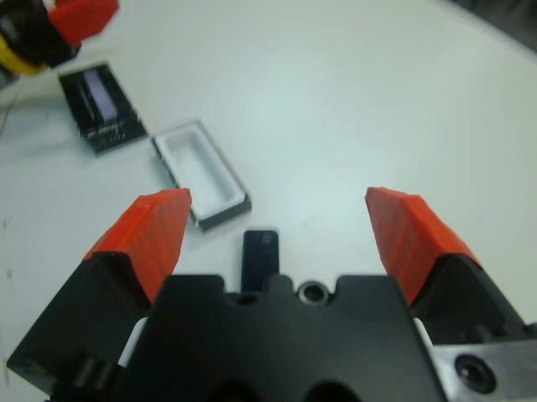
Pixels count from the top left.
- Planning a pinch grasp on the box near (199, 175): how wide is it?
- Approx. 4.6cm.
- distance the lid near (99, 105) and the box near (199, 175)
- Approx. 11.9cm.
